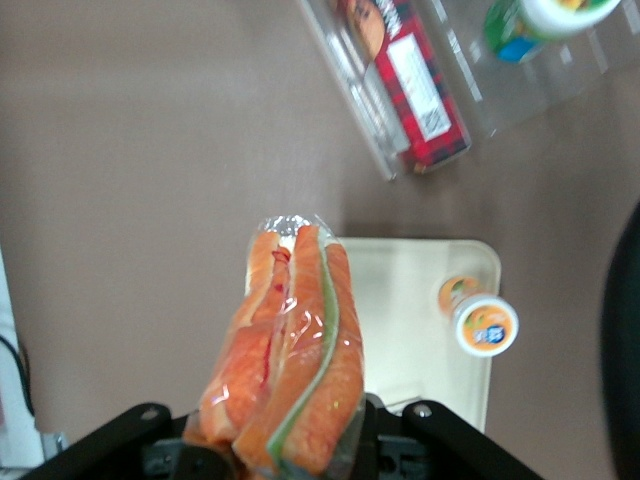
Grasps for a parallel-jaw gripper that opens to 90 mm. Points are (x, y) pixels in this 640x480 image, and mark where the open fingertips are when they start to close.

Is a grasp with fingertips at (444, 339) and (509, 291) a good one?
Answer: Yes

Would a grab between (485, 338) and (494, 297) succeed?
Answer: No

